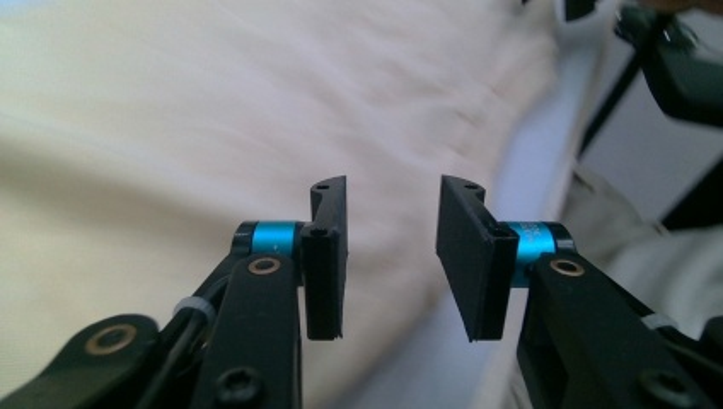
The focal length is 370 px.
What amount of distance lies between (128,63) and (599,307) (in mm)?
241

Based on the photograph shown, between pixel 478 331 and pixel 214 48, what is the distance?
21.8cm

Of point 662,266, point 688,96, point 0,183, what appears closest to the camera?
point 0,183

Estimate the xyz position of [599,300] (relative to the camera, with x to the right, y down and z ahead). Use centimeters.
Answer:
(4.1, 1.7, 6.4)

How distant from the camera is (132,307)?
150 millimetres

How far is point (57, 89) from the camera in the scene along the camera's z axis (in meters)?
0.19

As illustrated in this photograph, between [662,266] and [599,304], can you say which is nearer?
[599,304]

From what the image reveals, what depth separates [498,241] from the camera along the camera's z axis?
78mm

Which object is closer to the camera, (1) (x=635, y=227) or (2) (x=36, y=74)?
(2) (x=36, y=74)

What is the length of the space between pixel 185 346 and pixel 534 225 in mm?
76

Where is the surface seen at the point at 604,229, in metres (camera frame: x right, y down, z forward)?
(0.191, 0.019, 0.289)

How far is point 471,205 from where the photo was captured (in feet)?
0.31

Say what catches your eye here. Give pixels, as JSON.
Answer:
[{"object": "shirt", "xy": [171, 128]}]

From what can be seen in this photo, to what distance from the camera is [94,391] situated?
0.156 ft

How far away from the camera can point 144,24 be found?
0.22 meters

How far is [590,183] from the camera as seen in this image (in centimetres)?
30.3

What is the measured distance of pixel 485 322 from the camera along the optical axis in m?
0.08

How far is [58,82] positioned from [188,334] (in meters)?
0.20
